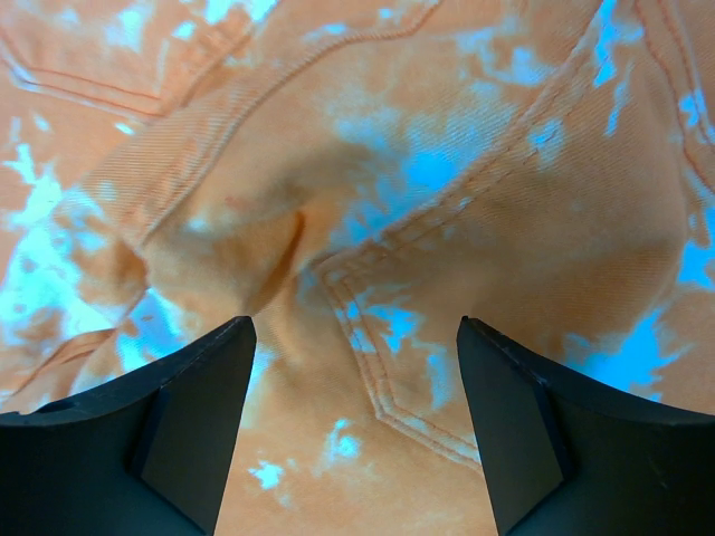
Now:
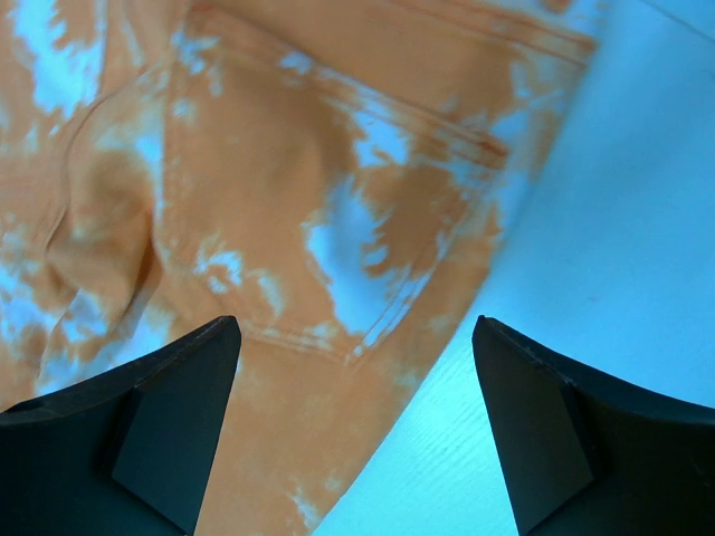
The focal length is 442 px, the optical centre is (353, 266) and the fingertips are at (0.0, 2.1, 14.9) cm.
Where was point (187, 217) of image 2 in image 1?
[376, 256]
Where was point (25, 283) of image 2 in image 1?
[73, 261]
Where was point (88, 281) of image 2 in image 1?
[177, 288]
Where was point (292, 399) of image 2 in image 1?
[407, 504]
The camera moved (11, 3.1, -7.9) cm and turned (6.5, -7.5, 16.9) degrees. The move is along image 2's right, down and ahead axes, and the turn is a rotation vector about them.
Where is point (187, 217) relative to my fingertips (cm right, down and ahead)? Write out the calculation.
In image 1: (376, 256)
Lens distortion: small
Without the rotation = (376, 256) rotated by (-6.5, 7.5, -16.9) degrees = (438, 291)
Disparity in x = 438 - 187 = 251 px
Pixels from centre = 438 - 353 = 85 px
Depth = (focal length × move right - pixels from centre × move ahead) / disparity = (442 × 11 - 85 × (-7.9)) / 251 = (4862 - (-671.5)) / 251 = 5533.5 / 251 = 22.0 cm
Right of the camera = (x - centre x) × depth / focal length = (187 - 353) × 22.0 / 442 = -8.3 cm
Down from the camera = (y - centre y) × depth / focal length = (217 - 266) × 22.0 / 442 = -2.4 cm
From the fingertips = (right, down, depth) - fingertips = (-8.3, -2.4, 22.0) - (0.0, 2.1, 14.9) = (-8.3, -4.5, 7.1) cm
Between the fingers? no
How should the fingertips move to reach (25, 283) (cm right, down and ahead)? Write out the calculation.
In image 1: (73, 261)
Lens distortion: small
Without the rotation = (73, 261) rotated by (-6.5, 7.5, -16.9) degrees = (161, 379)
Disparity in x = 161 - 25 = 136 px
Pixels from centre = 161 - 353 = -192 px
Depth = (focal length × move right - pixels from centre × move ahead) / disparity = (442 × 11 - (-192) × (-7.9)) / 136 = (4862 - 1516.8) / 136 = 3345.2 / 136 = 24.6 cm
Right of the camera ≈ -18.6 cm
Down from the camera ≈ 1.0 cm
From the fingertips = (right, down, depth) - fingertips = (-18.6, 1.0, 24.6) - (0.0, 2.1, 14.9) = (-18.6, -1.1, 9.7) cm
Between the fingers? no
